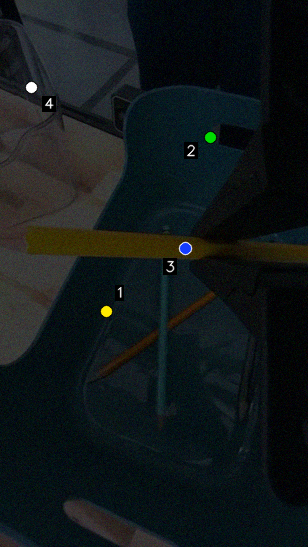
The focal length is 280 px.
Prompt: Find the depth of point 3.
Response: 9.2 centimeters

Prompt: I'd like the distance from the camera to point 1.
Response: 23.0 centimeters

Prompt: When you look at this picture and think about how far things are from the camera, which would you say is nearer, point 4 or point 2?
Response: point 2

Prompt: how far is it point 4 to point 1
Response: 36.3 centimeters

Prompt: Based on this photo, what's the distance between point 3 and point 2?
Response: 17.7 centimeters

